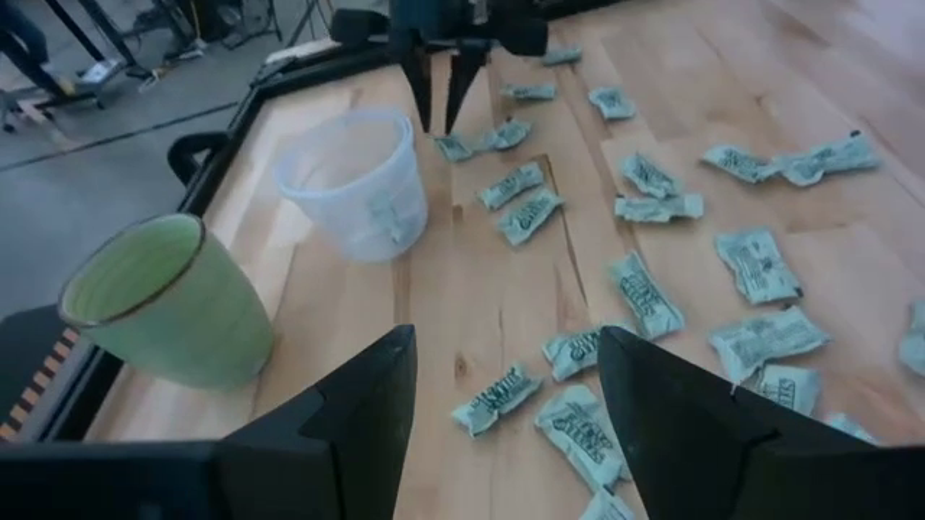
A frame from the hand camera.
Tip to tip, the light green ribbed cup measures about 12 cm.
